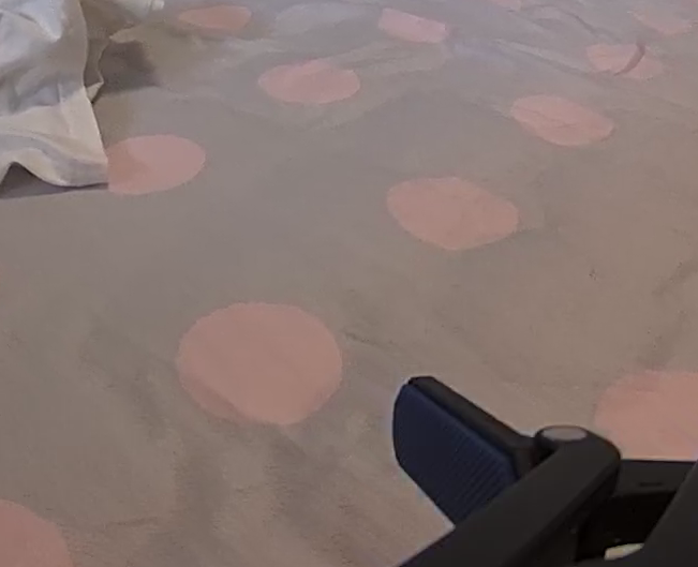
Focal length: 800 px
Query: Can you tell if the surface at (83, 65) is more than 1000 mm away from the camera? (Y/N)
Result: N
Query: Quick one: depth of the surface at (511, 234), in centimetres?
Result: about 41.8 cm
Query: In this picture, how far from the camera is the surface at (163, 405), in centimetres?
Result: about 31.3 cm
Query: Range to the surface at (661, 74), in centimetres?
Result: about 59.9 cm
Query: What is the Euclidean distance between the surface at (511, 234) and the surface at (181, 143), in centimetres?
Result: about 20.9 cm
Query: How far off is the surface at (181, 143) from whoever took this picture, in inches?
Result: about 19.0 in
